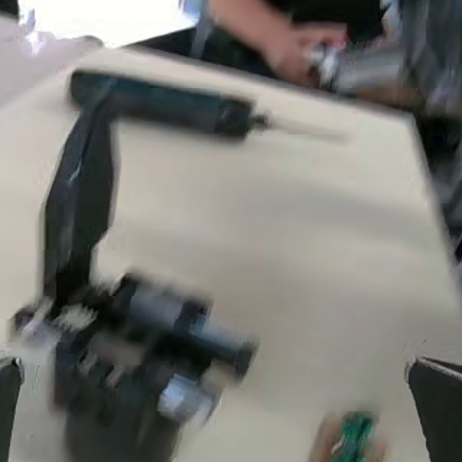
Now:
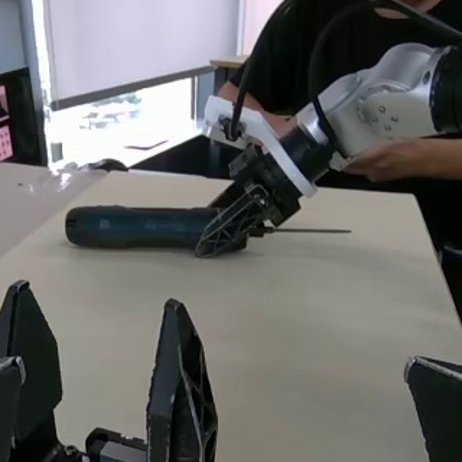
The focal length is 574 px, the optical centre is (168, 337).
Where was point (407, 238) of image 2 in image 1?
[400, 160]
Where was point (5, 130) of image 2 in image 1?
out of view
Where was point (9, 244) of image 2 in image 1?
[1, 99]
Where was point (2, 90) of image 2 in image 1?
out of view
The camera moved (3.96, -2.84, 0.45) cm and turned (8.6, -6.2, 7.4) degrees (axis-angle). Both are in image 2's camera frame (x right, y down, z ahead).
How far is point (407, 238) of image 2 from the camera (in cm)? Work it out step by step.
Same point in image 1: (400, 160)
Lens distortion: small
With the camera's turn undone = (400, 160) rotated by (-8.6, 6.2, -7.4) degrees = (445, 212)
Disparity in x = 445 - 407 = 38 px
Pixels from centre = 445 - 168 = 277 px
Depth = (focal length * move right - pixels from centre * move ahead) / disparity = (574 * 3.96 - 277 * 0.45) / 38 = (2273.04 - 124.65) / 38 = 2148.39 / 38 = 56.5 cm
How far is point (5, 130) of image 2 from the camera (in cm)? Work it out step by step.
Same point in image 1: out of view, so can't triangulate
Depth by eye: about 111.3 cm
